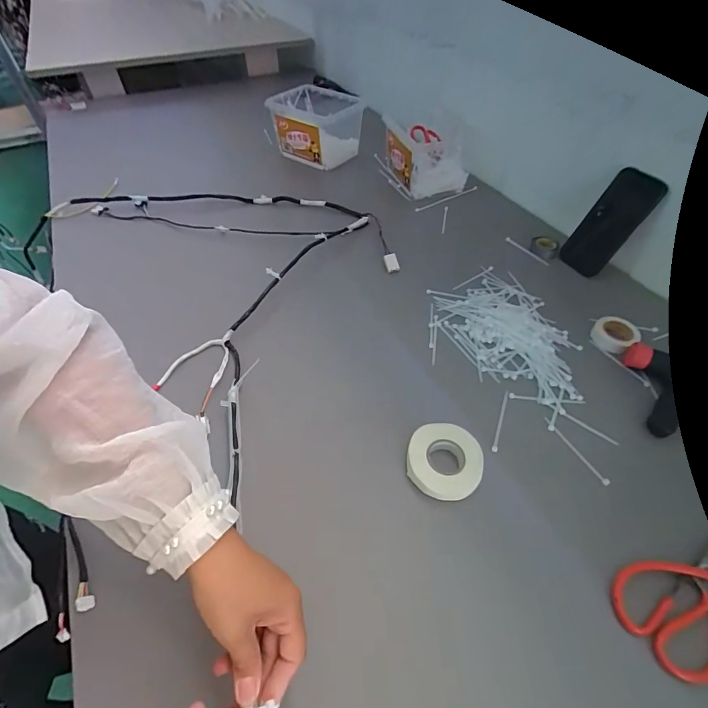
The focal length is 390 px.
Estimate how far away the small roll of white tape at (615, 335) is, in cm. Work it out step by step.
Endpoints: (590, 336), (641, 336)
Physical size: about 7.6 cm
Size in pixels = 641 - 590 = 51 px
Depth = focal length * physical size / size in pixels = 390 * 7.6 / 51 = 58.1 cm
